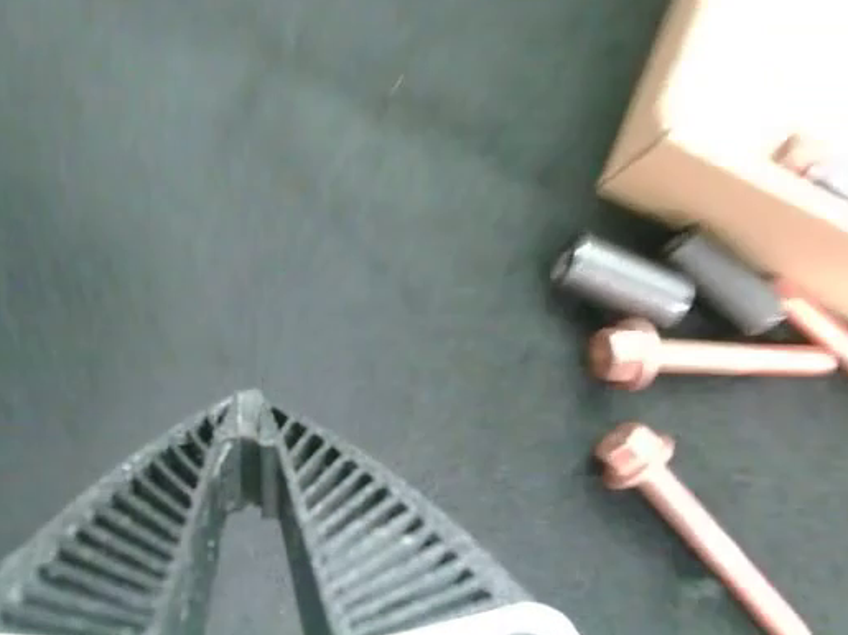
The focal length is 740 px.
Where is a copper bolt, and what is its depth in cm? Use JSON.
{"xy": [629, 352], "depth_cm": 18.7}
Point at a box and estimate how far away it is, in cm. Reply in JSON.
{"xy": [758, 60], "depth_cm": 22.5}
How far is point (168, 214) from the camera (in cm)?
20.2
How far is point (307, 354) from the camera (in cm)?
19.5
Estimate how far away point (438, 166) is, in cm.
21.3
